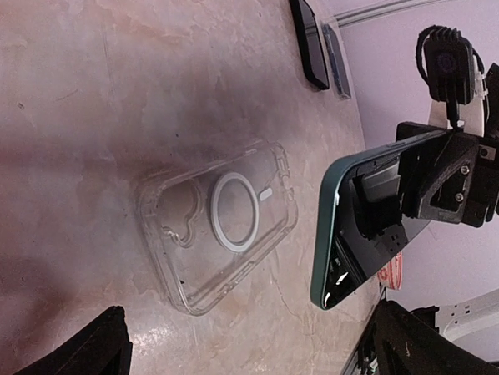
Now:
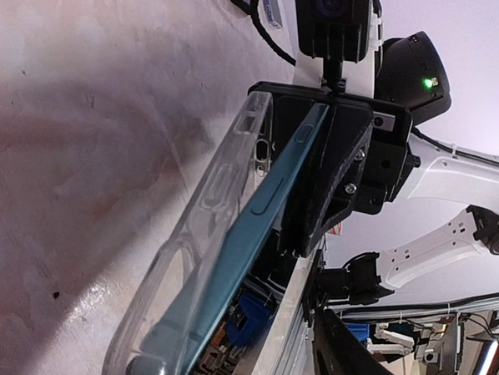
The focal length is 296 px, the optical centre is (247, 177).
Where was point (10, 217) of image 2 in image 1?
[164, 224]
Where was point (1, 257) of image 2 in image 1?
[154, 248]
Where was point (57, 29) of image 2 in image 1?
[195, 105]
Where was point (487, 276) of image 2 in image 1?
out of view
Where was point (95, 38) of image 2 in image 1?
[218, 113]
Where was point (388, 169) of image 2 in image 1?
moved
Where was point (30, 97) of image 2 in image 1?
[181, 149]
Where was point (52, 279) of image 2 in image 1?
[183, 271]
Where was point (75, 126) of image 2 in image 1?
[206, 173]
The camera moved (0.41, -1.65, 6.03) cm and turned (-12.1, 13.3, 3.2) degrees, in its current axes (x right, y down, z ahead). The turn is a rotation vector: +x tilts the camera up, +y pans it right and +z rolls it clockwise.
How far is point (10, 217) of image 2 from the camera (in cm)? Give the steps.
Match in image 1: (164, 224)
Lens distortion: too large to triangulate
Estimated depth ≈ 7.7 cm
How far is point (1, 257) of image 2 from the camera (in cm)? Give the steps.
Match in image 1: (154, 248)
Lens distortion: too large to triangulate
Estimated depth ≈ 7.1 cm
